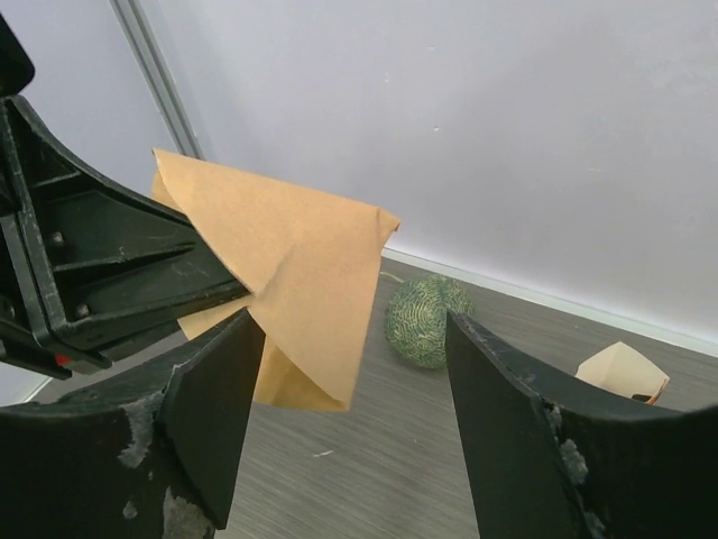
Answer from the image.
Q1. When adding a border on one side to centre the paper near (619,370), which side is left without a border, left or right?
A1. left

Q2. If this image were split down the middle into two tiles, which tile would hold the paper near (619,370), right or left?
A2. right

